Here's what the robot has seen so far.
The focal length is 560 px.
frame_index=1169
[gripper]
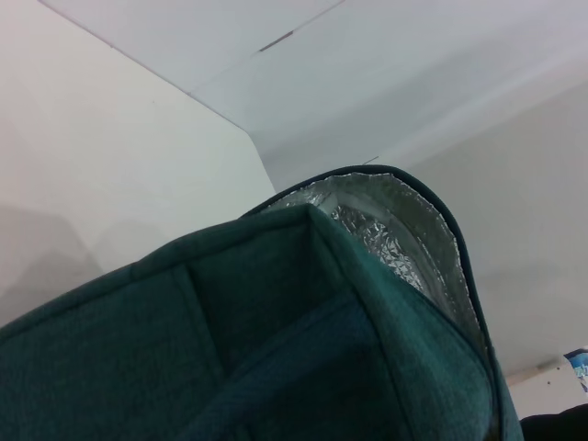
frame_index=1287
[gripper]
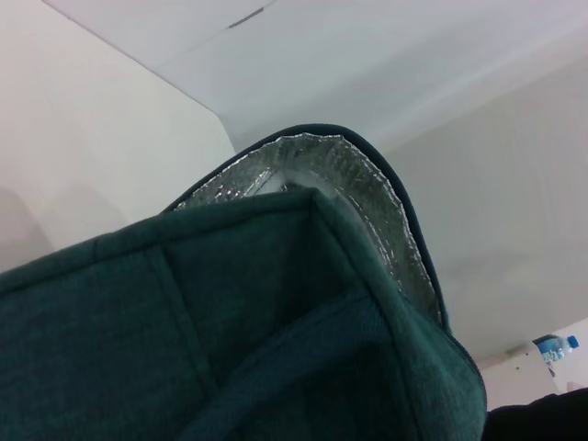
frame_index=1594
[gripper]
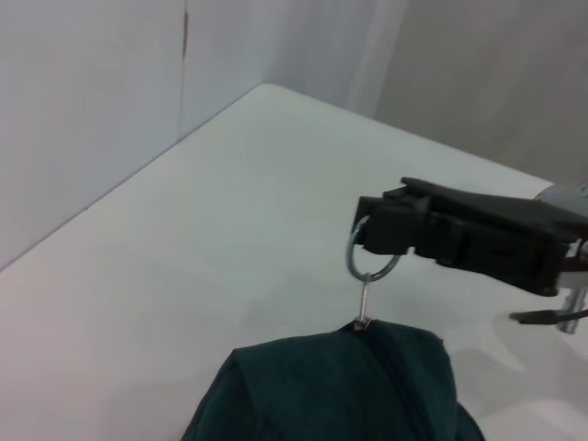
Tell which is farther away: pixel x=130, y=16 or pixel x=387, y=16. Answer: pixel x=387, y=16
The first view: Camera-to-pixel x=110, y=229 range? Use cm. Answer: 38.6
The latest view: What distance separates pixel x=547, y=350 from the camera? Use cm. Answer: 50.8
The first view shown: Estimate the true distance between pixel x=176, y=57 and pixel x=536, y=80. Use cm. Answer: 100.2
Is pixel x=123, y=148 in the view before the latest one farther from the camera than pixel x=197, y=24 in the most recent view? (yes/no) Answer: No
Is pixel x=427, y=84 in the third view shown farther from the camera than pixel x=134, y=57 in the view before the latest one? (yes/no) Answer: Yes
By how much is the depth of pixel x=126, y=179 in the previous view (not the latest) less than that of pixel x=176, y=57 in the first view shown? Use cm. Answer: 12.4
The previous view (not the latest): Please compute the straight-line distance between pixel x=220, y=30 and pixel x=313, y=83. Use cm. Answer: 28.9
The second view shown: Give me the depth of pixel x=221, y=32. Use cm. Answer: 63.0
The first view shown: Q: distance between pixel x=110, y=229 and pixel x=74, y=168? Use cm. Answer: 4.7
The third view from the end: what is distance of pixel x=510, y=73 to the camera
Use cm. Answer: 116.0
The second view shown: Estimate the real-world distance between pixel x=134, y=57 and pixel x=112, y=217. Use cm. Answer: 26.0
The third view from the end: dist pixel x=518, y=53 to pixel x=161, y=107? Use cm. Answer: 75.8
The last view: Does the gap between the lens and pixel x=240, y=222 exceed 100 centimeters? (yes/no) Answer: No
